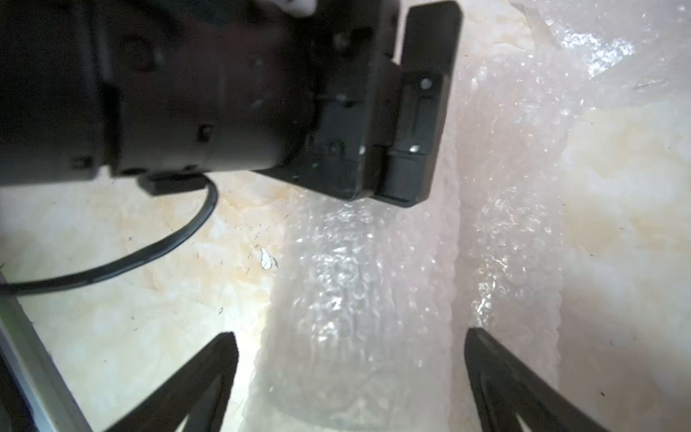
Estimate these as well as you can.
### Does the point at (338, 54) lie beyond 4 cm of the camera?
Yes.

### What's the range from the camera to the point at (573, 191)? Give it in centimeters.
19.4

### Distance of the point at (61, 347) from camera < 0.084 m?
No.

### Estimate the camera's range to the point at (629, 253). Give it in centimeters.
17.9

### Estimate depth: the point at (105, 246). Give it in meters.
0.214

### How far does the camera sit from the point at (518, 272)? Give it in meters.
0.181

